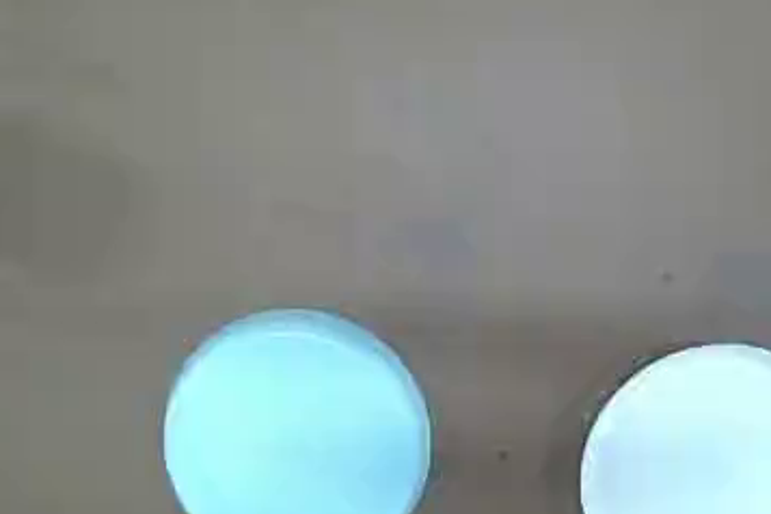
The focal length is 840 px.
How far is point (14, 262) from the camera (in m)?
0.547
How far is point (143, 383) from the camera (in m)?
0.561
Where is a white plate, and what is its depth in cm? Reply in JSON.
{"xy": [720, 478], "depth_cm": 57.0}
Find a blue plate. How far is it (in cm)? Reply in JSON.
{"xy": [294, 439], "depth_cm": 53.7}
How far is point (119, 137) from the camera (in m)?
0.534
